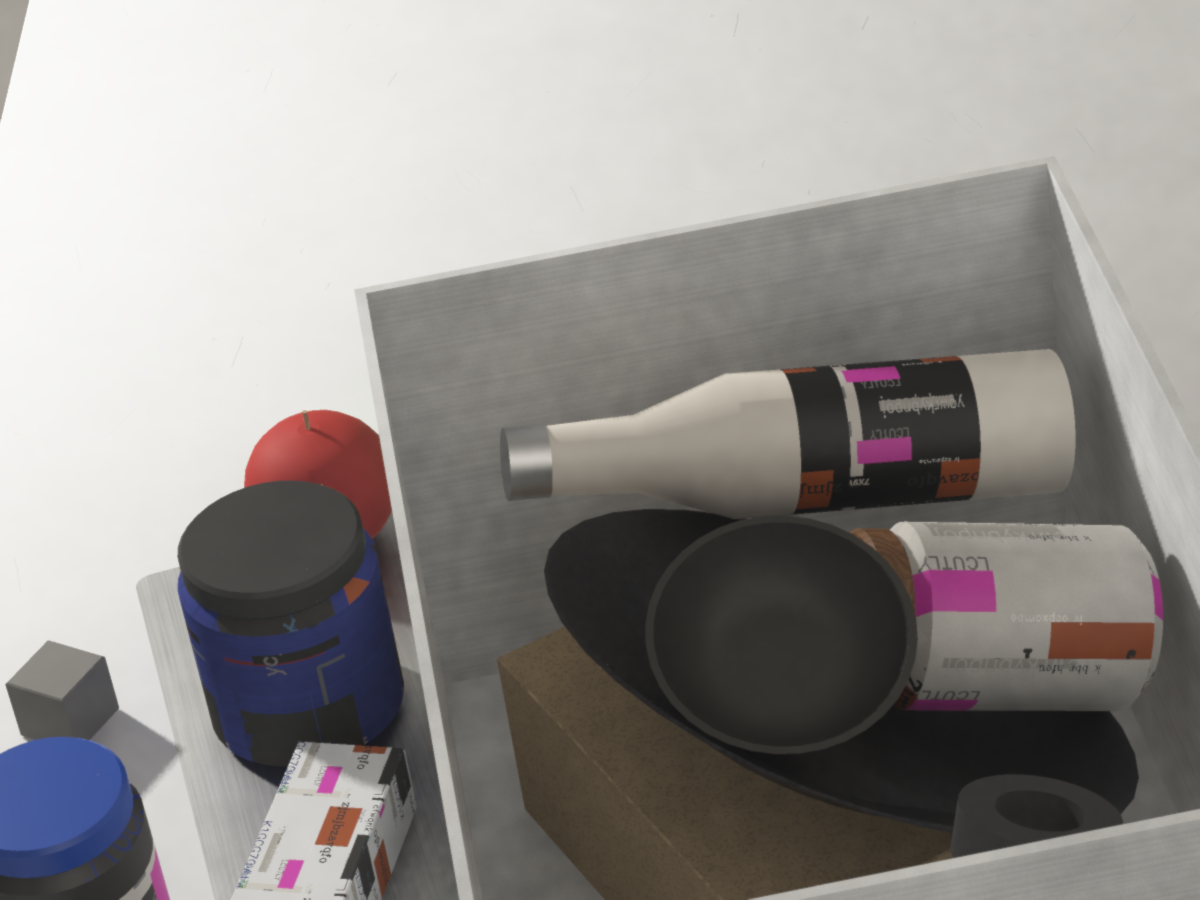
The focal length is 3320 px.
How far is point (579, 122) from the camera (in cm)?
189.2
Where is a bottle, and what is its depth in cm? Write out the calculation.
Pixel: (820, 439)
Edges: (501, 464), (1074, 419)
Span in the image = √((1074 - 501)² + (464 - 419)²) = 575 px
True span ≈ 23.4 cm
Distance = focal length · true span / span in the image = 3320 · 23.4 / 575 = 135.1 cm
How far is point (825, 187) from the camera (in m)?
1.806
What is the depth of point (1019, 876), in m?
1.079
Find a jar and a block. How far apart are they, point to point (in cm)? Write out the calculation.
Jar: pixel (288, 621), depth ≈ 142.9 cm
Block: pixel (62, 693), depth ≈ 149.2 cm
Gap across the image ≈ 11.3 cm
Depth gap = 149.2 - 142.9 = 6.3 cm
Total distance = √(gap across the image² + depth gap²) = √(11.3² + 6.3²) = 12.9 cm
